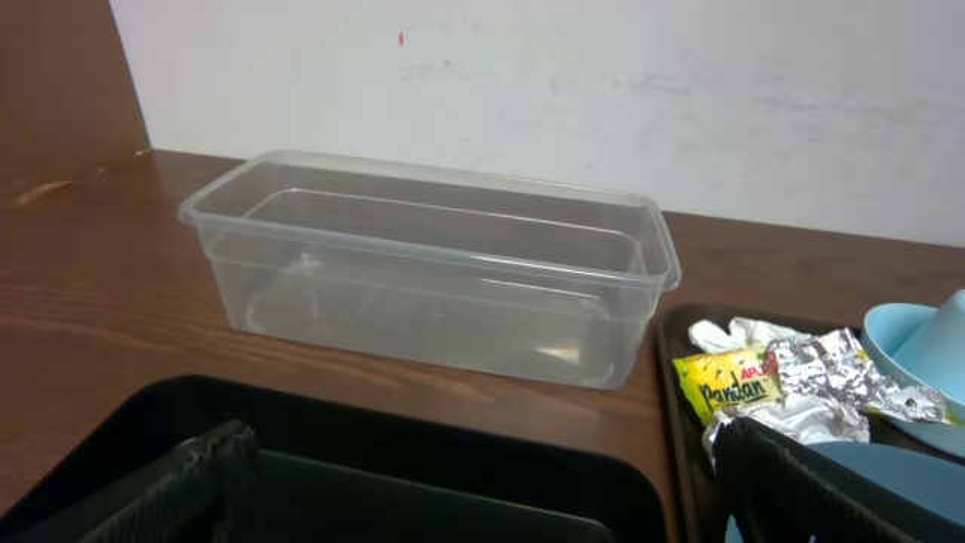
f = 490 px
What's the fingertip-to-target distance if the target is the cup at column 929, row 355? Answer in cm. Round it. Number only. 36
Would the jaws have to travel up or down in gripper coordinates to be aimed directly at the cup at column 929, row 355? down
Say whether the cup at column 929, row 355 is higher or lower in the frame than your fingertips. higher
